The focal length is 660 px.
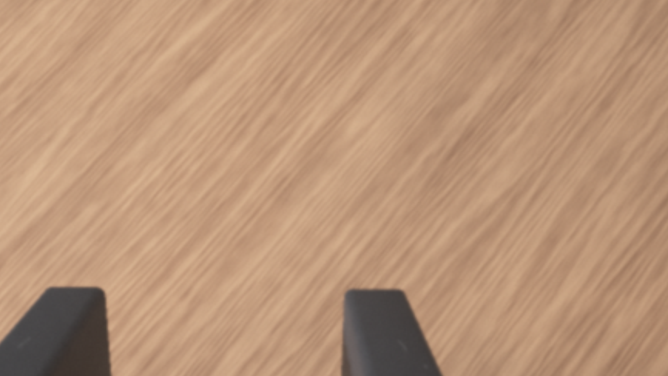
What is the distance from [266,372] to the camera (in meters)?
0.30

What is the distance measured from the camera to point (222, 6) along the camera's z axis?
38.1 cm

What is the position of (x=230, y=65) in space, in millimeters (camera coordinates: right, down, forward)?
(-58, -68, 366)

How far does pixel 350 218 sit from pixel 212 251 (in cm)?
7.1

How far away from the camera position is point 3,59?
14.99 inches

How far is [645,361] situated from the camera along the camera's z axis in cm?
29.5

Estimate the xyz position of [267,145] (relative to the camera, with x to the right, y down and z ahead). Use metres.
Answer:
(-0.035, -0.022, 0.346)

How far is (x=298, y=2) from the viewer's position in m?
0.38

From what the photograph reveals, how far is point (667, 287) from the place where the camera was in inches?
12.03

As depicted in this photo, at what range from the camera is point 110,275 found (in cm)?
32.6

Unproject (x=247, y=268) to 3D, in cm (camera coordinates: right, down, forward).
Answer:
(-4.3, 4.0, 32.2)

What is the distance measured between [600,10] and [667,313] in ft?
0.52

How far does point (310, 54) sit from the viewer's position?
1.195ft

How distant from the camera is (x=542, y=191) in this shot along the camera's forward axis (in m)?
0.33
